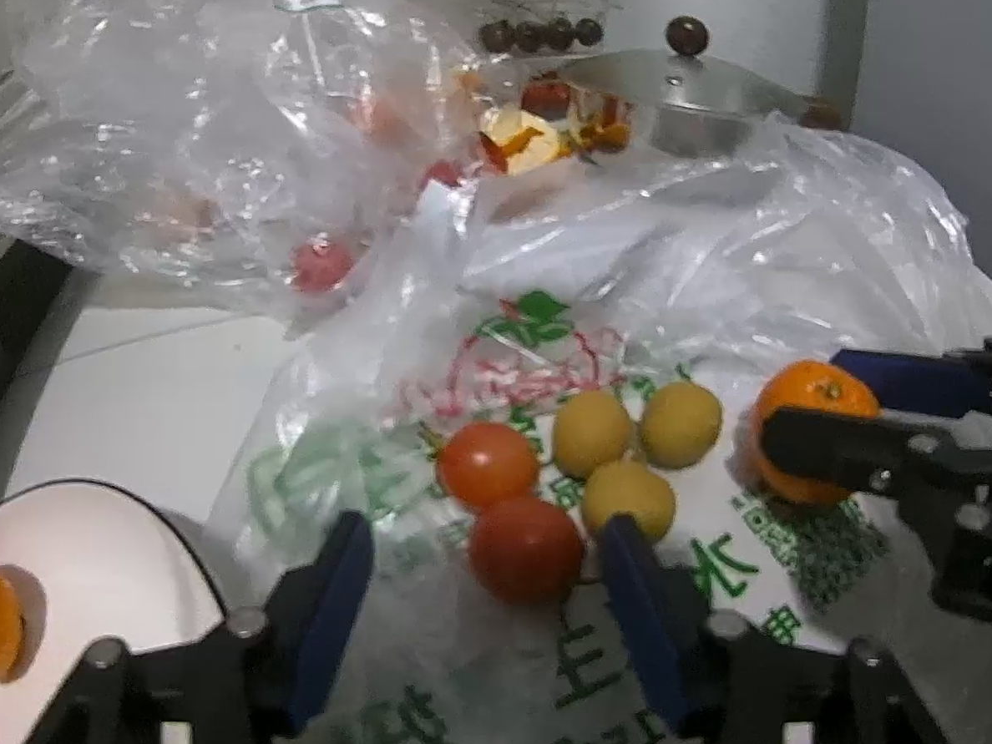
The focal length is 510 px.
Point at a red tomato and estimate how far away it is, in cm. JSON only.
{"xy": [525, 549], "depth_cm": 11.7}
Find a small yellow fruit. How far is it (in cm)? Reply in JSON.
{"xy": [683, 417], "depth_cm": 14.3}
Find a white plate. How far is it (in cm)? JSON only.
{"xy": [93, 564], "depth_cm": 12.4}
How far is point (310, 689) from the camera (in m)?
0.070
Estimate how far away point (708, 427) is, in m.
0.143
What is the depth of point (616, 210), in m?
0.156
